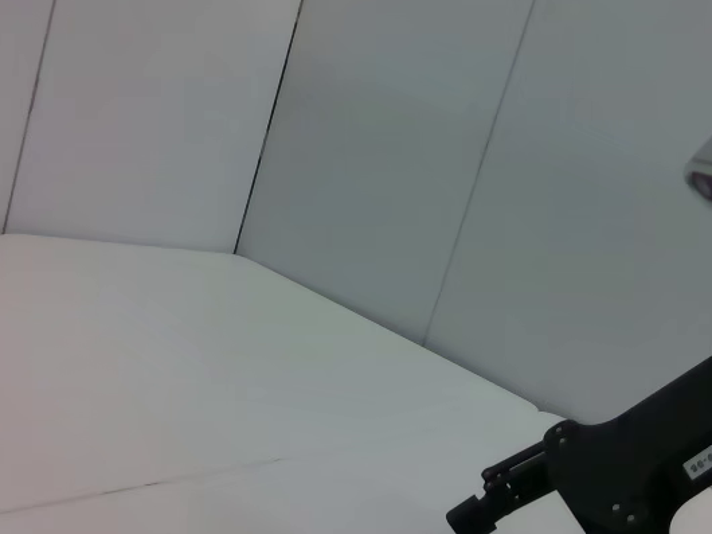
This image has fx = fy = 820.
Q1. How far is the surface at (689, 246) from me, looking through this camera (metres)? No need to be exact.
A1. roughly 0.91 m

Q2. How far is the surface at (371, 195) from me, looking through this camera (metres)? No need to be exact.
A2. roughly 1.18 m

Q3. How far is the surface at (465, 188) from me, looking through this camera (metres)? No need to be exact.
A3. roughly 1.09 m

Q4. How far is the surface at (22, 289) from me, looking through this camera (metres)? No need to be exact.
A4. roughly 0.85 m

Q5. How far is the surface at (51, 374) from me, looking through this camera (metres)? No need to be exact.
A5. roughly 0.66 m

